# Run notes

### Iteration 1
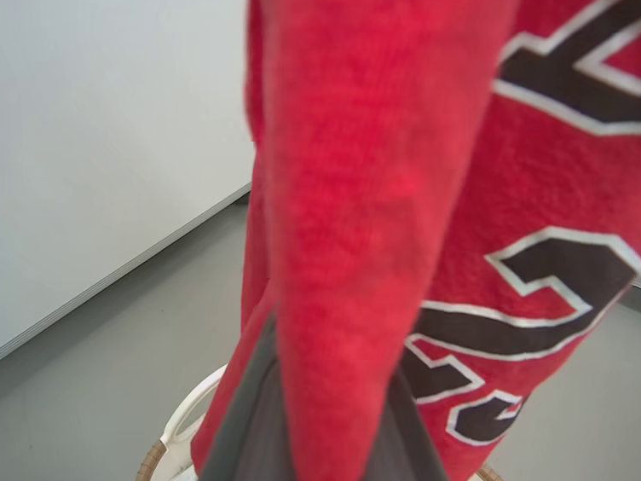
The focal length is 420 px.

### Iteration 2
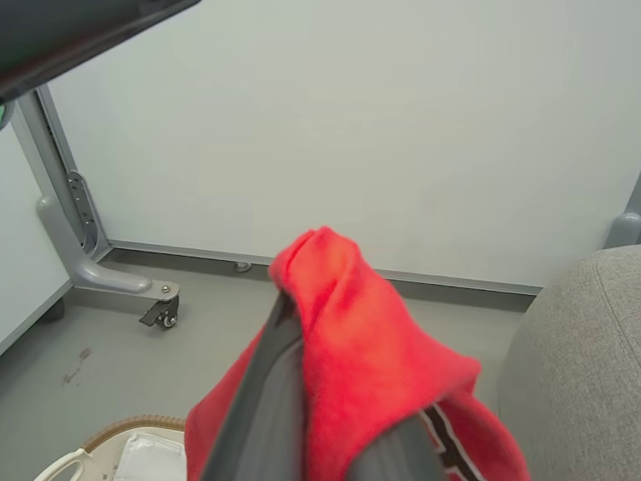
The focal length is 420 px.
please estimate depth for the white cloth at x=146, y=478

46 cm

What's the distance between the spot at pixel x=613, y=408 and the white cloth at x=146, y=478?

46 cm

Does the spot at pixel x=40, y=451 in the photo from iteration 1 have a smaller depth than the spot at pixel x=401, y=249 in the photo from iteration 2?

yes

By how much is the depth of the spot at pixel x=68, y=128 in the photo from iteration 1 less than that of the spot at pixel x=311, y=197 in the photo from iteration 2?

26 cm

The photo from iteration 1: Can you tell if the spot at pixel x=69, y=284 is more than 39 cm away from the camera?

yes

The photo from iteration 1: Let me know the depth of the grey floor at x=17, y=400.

54 cm

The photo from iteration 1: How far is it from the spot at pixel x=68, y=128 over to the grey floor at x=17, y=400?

37 cm

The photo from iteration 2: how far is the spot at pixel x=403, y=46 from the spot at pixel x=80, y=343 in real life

74 cm

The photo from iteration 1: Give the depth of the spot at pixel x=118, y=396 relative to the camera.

55 cm

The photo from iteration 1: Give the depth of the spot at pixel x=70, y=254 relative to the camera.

55 cm

